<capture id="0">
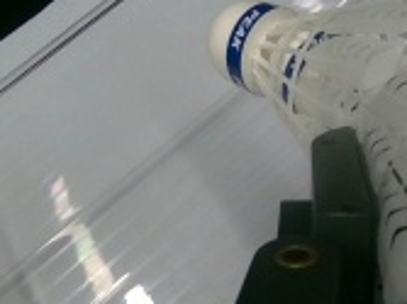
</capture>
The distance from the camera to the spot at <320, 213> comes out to 0.08 meters.
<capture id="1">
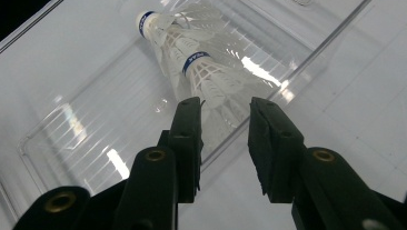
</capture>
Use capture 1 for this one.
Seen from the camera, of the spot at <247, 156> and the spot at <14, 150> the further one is the spot at <14, 150>.
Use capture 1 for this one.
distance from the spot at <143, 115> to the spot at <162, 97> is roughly 0.02 meters
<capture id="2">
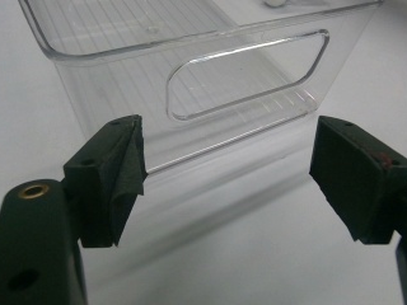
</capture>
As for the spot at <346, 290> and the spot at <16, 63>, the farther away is the spot at <16, 63>.
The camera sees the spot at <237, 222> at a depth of 0.14 meters.
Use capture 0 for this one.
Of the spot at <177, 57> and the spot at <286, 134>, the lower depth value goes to the spot at <286, 134>.
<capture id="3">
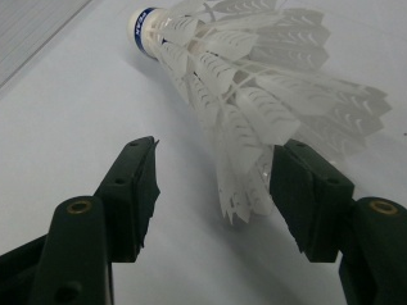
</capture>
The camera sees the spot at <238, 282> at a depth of 0.12 meters.
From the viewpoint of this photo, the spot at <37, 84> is 0.18 meters away.
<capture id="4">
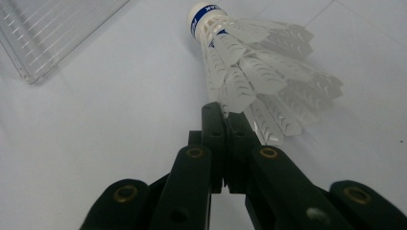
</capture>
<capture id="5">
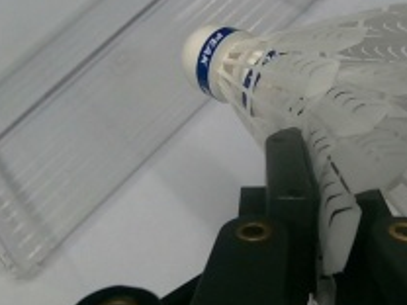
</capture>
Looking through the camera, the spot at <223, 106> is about 0.25 meters away.
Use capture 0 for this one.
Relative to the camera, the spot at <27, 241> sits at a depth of 0.26 meters.
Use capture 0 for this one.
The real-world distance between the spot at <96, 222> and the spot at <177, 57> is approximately 0.09 meters.
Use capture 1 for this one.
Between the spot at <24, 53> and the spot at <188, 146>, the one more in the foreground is the spot at <188, 146>.
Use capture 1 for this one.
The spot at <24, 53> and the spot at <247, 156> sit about 0.26 meters from each other.
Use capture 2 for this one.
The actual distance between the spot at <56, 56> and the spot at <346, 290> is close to 0.15 meters.
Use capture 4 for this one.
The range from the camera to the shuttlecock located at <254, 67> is 0.10 meters.
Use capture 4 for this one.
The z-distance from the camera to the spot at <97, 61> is 0.17 meters.
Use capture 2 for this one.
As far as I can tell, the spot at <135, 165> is 0.10 meters from the camera.
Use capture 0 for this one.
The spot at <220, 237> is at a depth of 0.22 meters.
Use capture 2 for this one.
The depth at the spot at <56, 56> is 0.08 meters.
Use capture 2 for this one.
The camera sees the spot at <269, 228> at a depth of 0.14 meters.
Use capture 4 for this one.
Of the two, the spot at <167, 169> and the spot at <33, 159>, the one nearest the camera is the spot at <167, 169>.
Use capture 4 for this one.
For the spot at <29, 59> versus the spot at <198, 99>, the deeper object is the spot at <29, 59>.
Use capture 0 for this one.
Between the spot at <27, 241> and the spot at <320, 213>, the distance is 0.20 meters.
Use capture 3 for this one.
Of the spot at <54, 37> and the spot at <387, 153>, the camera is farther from the spot at <54, 37>.
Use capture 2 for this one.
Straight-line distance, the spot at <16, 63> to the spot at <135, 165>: 0.16 meters.
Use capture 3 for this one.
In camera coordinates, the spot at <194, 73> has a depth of 0.11 meters.
